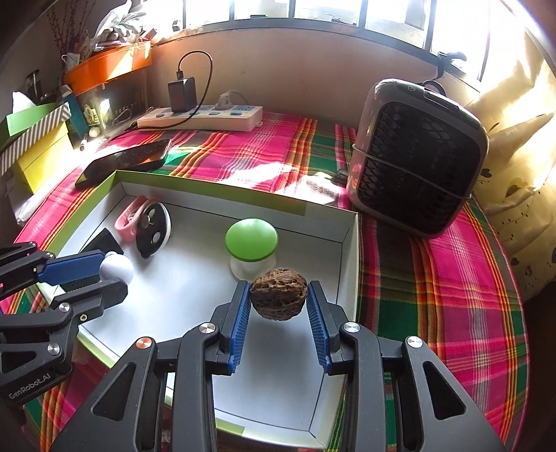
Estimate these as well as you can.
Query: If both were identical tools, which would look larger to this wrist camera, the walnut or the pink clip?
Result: the walnut
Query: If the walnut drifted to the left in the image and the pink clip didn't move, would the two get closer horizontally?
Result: yes
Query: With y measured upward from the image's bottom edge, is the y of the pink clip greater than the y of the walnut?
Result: yes
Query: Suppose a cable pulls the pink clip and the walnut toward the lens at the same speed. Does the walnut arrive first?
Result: yes
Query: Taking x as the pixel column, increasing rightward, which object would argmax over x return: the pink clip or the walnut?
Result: the walnut
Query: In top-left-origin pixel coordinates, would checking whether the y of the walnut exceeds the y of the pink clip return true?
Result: yes
